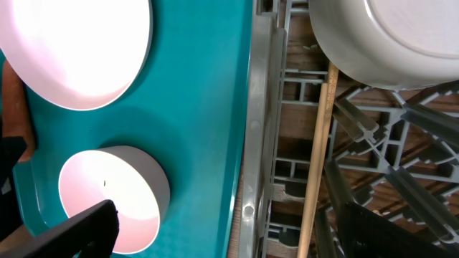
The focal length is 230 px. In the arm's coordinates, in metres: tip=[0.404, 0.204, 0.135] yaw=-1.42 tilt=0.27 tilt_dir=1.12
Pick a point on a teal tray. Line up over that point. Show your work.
Teal tray: at (176, 117)
Spot straight below the gripper: (242, 172)
Gap right in the picture ≈ -0.088 m
Gap up in the picture ≈ 0.003 m
Picture right, in the arm's axes = (cos(yaw), sin(yaw)) = (cos(-1.42), sin(-1.42)) = (0.150, -0.989)
Picture up, in the arm's axes = (-sin(yaw), cos(yaw)) = (0.989, 0.150)
Move = gap right × picture right + gap up × picture up = -0.088 × (0.150, -0.989) + 0.003 × (0.989, 0.150) = (-0.010, 0.087) m
Goal = tip + move = (0.404, 0.204) + (-0.010, 0.087) = (0.394, 0.291) m
Length of the move = √((-0.010)² + 0.087²) = 0.088 m
Lined up before moving (within 0.02 m)? 0.088 ≥ 0.02, so no
